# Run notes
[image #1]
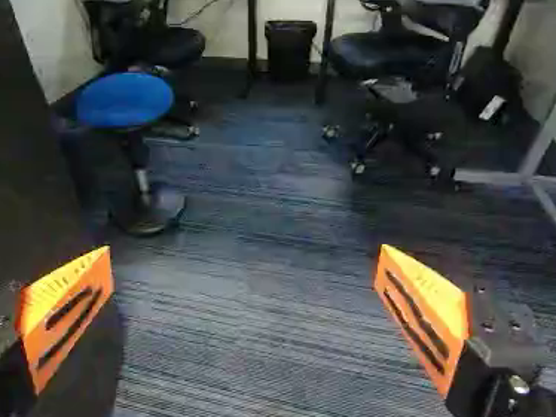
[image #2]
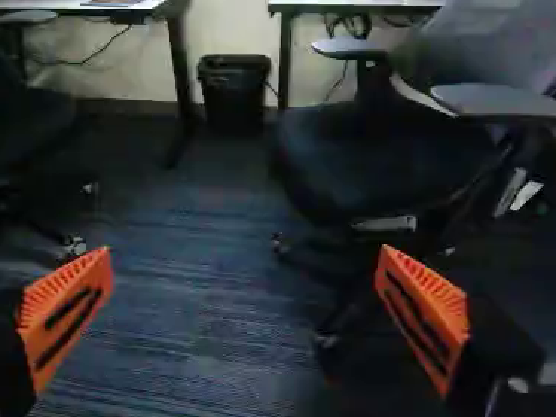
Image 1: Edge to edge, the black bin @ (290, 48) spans 0.30 m.
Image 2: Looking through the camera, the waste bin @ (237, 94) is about 1.83 m away.
